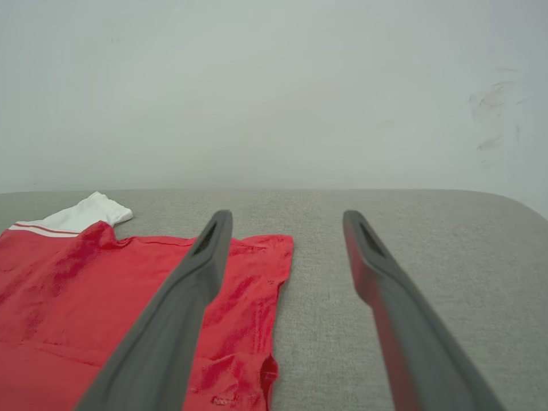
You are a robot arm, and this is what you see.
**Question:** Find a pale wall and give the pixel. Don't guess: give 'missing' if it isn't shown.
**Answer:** column 262, row 85

